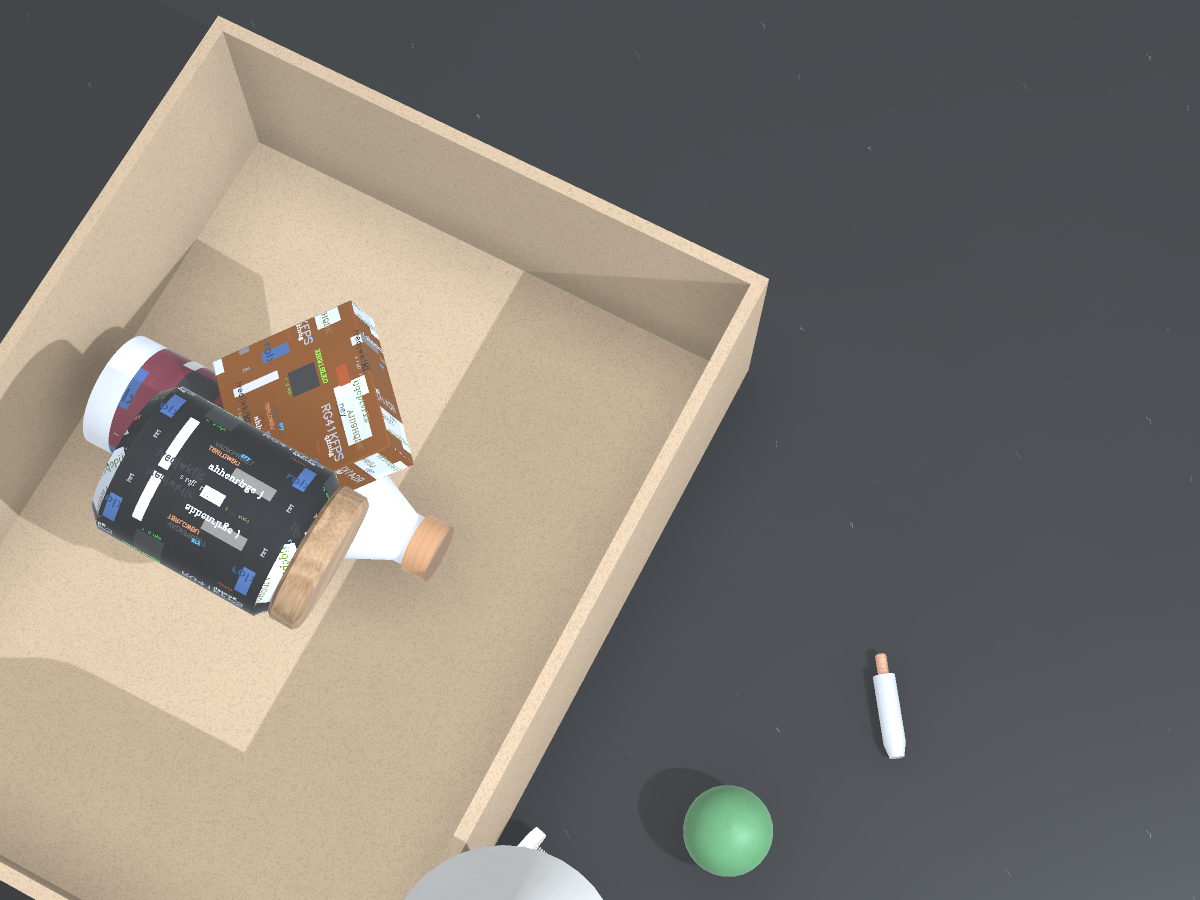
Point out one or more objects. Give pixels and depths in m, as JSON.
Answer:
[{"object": "ball", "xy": [728, 831], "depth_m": 0.936}, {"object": "box", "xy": [322, 394], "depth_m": 0.944}]

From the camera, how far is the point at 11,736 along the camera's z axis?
98.6 cm

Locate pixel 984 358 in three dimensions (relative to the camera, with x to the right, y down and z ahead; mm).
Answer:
(203, -48, 1058)

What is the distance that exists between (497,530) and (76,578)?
0.213m

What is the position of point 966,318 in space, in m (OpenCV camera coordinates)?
(0.194, -0.070, 1.065)

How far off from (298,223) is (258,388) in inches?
5.89

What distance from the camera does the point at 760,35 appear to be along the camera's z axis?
1117mm

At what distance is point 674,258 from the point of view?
956 millimetres

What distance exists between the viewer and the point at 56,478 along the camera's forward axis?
1.028 meters

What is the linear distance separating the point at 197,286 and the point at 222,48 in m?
0.137

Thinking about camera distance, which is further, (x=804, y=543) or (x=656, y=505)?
(x=804, y=543)

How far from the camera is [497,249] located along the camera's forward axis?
105.9cm

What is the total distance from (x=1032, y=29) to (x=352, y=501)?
0.494 m

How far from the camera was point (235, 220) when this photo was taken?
107.5 centimetres

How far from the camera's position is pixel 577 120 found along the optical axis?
109.9cm

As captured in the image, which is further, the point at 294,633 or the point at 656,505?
the point at 294,633

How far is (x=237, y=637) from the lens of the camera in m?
1.003
